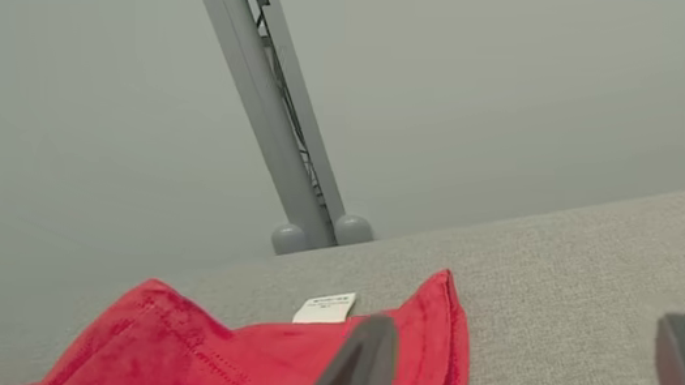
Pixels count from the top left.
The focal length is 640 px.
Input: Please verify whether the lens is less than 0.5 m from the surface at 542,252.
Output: yes
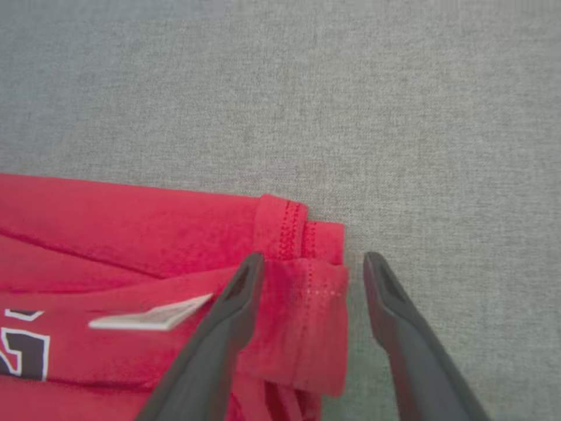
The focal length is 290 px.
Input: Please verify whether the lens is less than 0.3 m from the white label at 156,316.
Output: yes
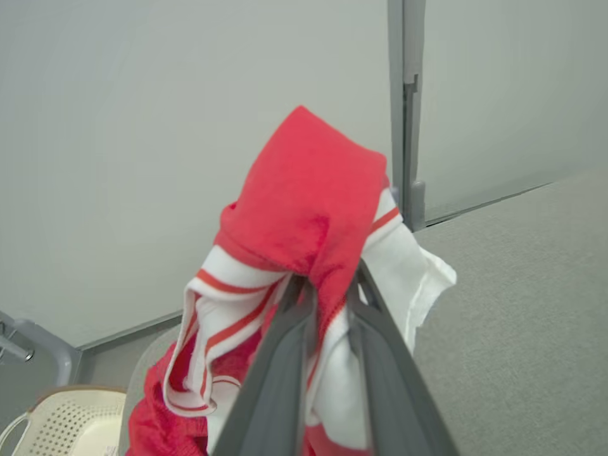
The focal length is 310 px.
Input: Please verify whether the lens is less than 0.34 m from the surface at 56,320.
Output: no
